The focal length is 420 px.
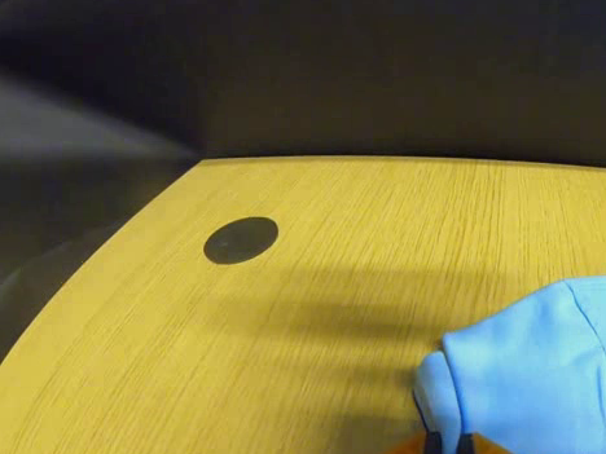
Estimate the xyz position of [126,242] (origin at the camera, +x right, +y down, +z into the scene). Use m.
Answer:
(-0.145, 0.010, 0.315)

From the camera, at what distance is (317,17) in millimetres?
242

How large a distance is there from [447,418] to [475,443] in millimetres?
22

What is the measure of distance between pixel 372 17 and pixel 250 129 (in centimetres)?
15.6

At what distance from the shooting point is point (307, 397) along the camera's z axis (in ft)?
0.537

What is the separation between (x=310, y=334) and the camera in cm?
19.2

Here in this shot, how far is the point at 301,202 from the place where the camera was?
29.2 centimetres

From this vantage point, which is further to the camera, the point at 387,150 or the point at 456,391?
the point at 387,150

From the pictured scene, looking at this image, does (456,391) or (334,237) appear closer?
(456,391)

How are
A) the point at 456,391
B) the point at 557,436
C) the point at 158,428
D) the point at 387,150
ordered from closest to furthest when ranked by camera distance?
the point at 557,436, the point at 456,391, the point at 158,428, the point at 387,150

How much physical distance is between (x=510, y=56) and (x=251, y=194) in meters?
0.211

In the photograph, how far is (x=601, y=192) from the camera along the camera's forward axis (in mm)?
229

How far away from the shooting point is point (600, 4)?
0.162 meters

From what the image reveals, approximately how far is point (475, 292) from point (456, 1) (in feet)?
0.622

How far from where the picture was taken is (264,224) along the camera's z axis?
0.279 meters

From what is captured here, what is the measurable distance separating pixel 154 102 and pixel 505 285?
33.1 centimetres

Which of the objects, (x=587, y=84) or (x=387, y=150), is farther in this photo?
(x=387, y=150)

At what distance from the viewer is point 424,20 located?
0.723 ft

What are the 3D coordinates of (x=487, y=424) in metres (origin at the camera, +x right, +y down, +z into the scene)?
(0.063, 0.085, 0.129)

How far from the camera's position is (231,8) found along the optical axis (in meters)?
0.252

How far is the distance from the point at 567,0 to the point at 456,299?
0.667ft

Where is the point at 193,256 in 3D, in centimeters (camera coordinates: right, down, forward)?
(-7.3, 2.0, 26.8)

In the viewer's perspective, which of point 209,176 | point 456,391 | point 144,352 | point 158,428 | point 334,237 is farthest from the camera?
point 209,176
